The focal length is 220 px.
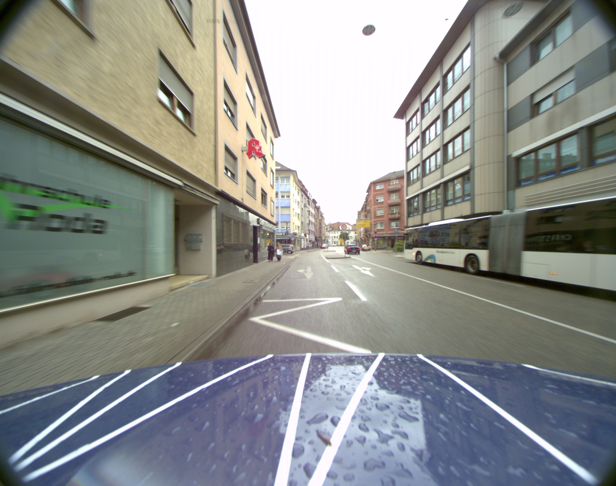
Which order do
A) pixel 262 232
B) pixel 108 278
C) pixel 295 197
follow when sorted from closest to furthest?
pixel 108 278
pixel 262 232
pixel 295 197

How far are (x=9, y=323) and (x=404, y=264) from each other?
56.5 ft

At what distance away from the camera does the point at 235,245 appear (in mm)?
11541

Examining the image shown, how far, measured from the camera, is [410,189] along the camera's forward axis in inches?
998

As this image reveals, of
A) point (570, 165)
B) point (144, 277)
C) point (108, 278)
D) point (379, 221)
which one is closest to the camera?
point (108, 278)

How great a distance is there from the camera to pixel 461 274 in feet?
36.2

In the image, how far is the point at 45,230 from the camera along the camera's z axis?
339 centimetres

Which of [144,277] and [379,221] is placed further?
[379,221]

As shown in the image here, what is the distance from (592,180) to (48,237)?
60.1 ft

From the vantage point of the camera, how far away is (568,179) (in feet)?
35.3

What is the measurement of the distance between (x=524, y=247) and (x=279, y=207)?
3518 centimetres

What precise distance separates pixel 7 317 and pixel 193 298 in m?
3.59

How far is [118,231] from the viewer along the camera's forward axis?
464 cm

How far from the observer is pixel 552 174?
11652 mm

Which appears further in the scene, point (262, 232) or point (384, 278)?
point (262, 232)

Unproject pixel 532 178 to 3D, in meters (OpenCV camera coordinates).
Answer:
(13.07, -3.91, 12.67)

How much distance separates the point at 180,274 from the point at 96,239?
205 inches

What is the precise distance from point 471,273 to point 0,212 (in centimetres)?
1407

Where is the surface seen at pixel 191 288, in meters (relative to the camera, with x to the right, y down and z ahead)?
(-4.18, 1.52, 7.70)

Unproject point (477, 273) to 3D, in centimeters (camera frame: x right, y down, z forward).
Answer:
(789, 131, 1014)

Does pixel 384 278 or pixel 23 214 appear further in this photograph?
pixel 384 278

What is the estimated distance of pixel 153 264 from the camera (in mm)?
5764

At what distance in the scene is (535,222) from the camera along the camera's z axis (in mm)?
7468
